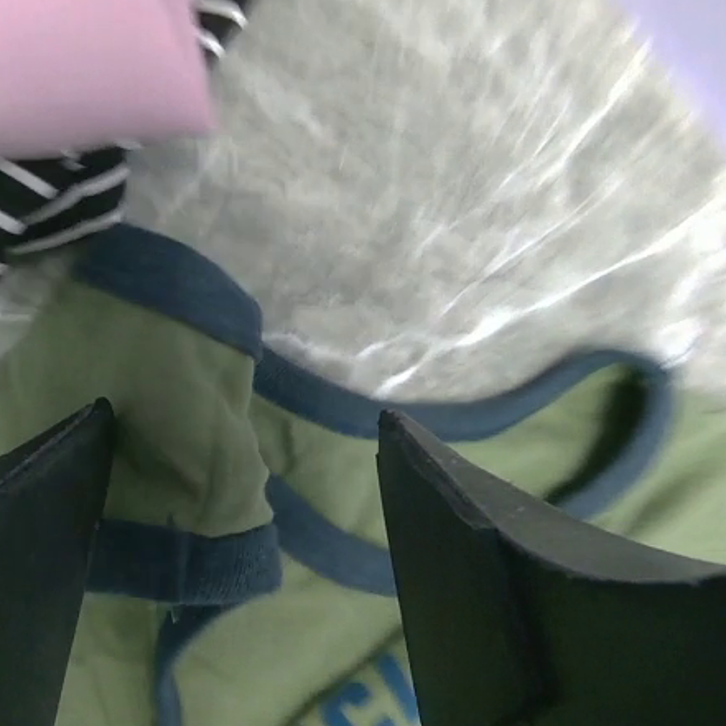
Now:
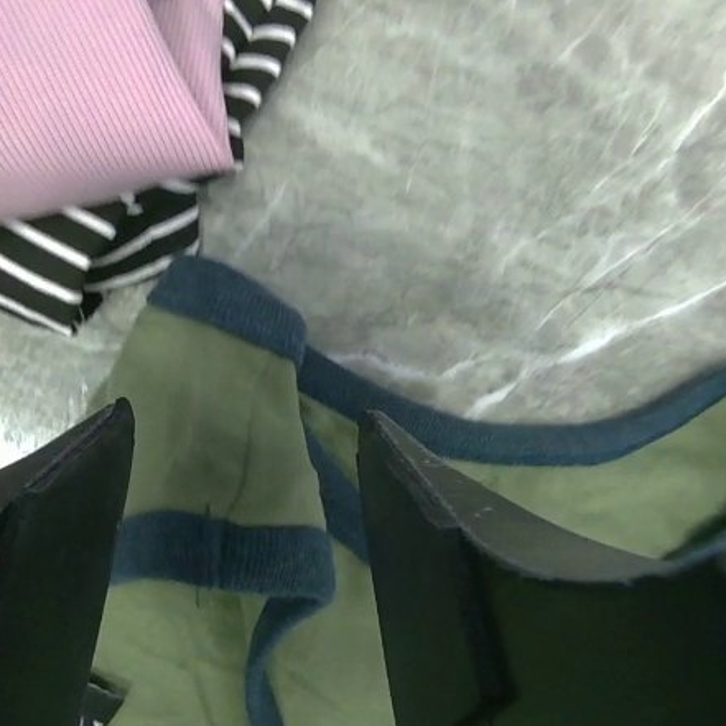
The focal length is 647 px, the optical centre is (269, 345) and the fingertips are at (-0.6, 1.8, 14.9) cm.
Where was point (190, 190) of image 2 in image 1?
[131, 145]
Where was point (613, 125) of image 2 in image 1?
[524, 125]
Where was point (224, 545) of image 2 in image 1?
[192, 559]
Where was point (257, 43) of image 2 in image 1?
out of view
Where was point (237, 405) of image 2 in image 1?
[200, 406]
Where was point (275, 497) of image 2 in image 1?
[239, 503]
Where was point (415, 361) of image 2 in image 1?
[333, 341]
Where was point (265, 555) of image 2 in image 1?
[232, 565]
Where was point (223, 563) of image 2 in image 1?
[189, 578]
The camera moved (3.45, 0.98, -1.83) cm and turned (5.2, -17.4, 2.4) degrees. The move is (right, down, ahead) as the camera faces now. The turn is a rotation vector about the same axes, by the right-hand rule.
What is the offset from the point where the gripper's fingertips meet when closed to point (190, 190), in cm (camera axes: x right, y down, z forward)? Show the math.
Match in image 1: (131, 145)
Lens distortion: small
With the camera's turn undone = (131, 145) rotated by (-5.2, 17.4, -2.4) degrees = (324, 213)
Parallax in x = 324 - 190 = 134 px
Pixels from centre = 324 - 269 = 55 px
Depth = (focal length * move right - pixels from centre * move ahead) / parallax = (647 * 3.45 - 55 * (-1.83)) / 134 = (2232.15 - (-100.65)) / 134 = 2332.8 / 134 = 17.4 cm
Right of the camera = (x - centre x) * depth / focal length = (190 - 269) * 17.4 / 647 = -2.1 cm
Down from the camera = (y - centre y) * depth / focal length = (190 - 345) * 17.4 / 647 = -4.2 cm
Offset = (right, down, depth) - fingertips = (-2.1, -4.2, 17.4) - (-0.6, 1.8, 14.9) = (-1.5, -6.0, 2.5) cm
Between the fingers? no
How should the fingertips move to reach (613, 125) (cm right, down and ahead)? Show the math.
Match in image 1: (524, 125)
Lens distortion: small
With the camera's turn undone = (524, 125) rotated by (-5.2, 17.4, -2.4) degrees = (767, 138)
Parallax in x = 767 - 613 = 154 px
Pixels from centre = 767 - 269 = 498 px
Depth = (focal length * move right - pixels from centre * move ahead) / parallax = (647 * 3.45 - 498 * (-1.83)) / 154 = (2232.15 - (-911.34)) / 154 = 3143.49 / 154 = 20.4 cm
Right of the camera ~ 11.0 cm
Down from the camera ~ -7.0 cm
Offset = (right, down, depth) - fingertips = (11.0, -7.0, 20.4) - (-0.6, 1.8, 14.9) = (11.6, -8.8, 5.5) cm
Between the fingers? no
